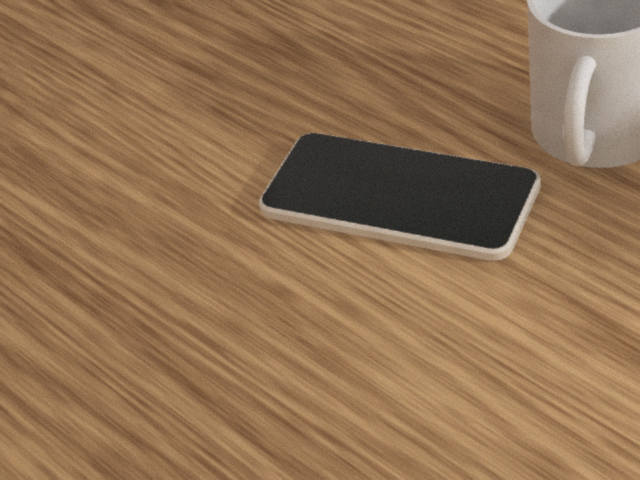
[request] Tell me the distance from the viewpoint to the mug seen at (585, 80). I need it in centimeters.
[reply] 74.0 centimeters.
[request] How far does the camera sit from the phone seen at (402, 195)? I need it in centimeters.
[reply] 79.2 centimeters.
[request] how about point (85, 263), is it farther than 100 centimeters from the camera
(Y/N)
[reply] N.
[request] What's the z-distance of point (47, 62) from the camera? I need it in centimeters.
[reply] 94.1 centimeters.
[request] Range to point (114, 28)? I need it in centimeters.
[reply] 96.0 centimeters.
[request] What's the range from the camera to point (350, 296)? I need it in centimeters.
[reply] 75.2 centimeters.
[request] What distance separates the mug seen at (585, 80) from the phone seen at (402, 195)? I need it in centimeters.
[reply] 11.7 centimeters.
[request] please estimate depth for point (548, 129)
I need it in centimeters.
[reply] 80.3 centimeters.
